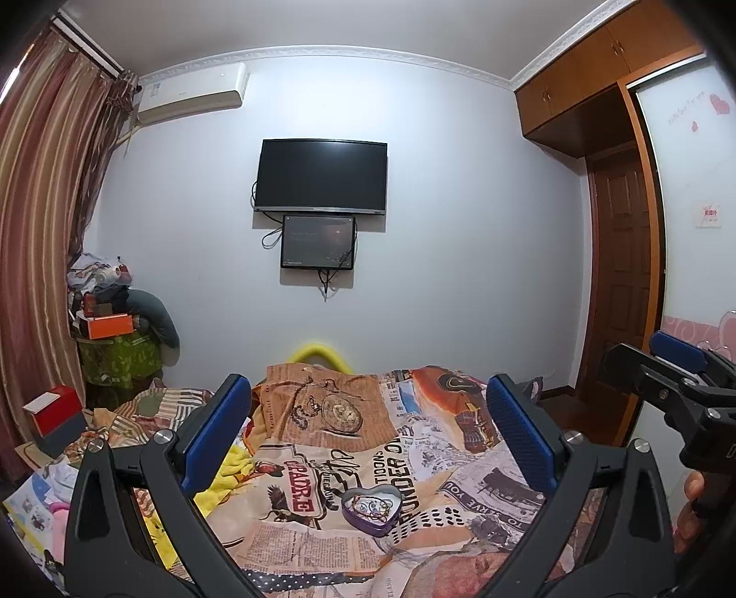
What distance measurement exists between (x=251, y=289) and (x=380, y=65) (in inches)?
69.01

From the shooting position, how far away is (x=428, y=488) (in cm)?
41.9

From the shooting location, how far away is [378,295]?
1640mm

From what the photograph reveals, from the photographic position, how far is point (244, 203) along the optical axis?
58.42 inches

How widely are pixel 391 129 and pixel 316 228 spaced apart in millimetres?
806

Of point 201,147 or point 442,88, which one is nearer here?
point 201,147

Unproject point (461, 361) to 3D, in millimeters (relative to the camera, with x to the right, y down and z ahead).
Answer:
(612, 428, 1762)

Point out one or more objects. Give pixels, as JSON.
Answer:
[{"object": "bedspread", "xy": [322, 543]}]

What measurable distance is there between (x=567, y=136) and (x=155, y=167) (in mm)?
2934

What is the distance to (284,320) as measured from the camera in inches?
62.25

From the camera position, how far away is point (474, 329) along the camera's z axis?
1.75m

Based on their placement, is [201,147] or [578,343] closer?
[201,147]

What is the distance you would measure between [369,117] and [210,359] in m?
1.81

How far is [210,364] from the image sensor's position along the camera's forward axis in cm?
153.7

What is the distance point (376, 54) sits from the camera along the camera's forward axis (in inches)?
56.66

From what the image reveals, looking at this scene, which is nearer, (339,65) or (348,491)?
(348,491)

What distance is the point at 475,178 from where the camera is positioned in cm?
165.1

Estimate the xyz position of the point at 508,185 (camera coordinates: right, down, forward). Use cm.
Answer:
(96.8, -77.1, 168.6)
